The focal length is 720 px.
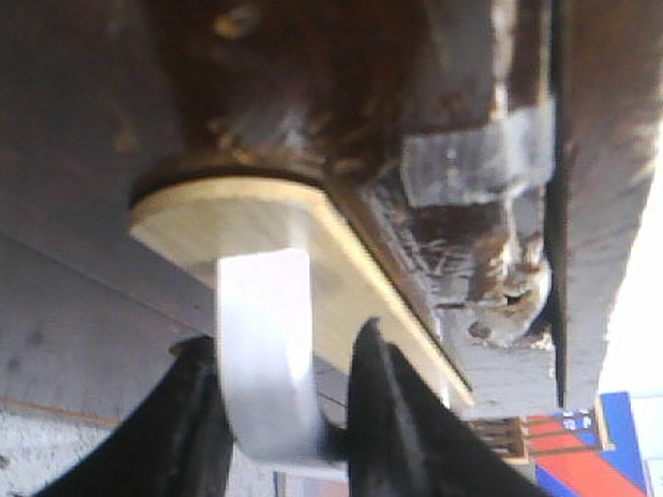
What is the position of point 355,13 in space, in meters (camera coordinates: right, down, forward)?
(0.002, -0.021, 0.064)

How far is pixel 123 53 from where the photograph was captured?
2.63 inches

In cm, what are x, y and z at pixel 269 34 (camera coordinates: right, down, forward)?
(-0.6, -2.0, 6.5)

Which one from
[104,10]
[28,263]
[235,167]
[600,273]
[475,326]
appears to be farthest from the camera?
[475,326]

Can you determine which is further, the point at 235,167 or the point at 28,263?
the point at 28,263

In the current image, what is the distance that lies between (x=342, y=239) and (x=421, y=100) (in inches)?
1.15

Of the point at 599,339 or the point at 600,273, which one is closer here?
the point at 600,273

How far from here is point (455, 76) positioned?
0.241 ft

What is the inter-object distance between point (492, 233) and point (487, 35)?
0.047m

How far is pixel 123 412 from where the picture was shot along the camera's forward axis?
21.6 centimetres

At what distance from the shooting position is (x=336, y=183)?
0.092 metres

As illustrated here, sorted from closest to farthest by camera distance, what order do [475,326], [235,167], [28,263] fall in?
[235,167] < [28,263] < [475,326]

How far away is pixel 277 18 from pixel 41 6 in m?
0.020

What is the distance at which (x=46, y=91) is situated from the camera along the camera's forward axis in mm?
71

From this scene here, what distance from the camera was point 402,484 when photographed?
3.54 inches

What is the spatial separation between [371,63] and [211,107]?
1.8 cm

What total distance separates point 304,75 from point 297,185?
0.069 feet

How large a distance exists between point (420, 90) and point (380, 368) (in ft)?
0.158

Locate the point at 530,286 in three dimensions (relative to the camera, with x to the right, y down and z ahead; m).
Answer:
(0.037, 0.007, 0.139)

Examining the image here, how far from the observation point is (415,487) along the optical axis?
0.085m

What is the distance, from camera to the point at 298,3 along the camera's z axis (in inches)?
2.45

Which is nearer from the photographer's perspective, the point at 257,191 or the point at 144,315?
the point at 257,191

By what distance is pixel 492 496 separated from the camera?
0.259 ft
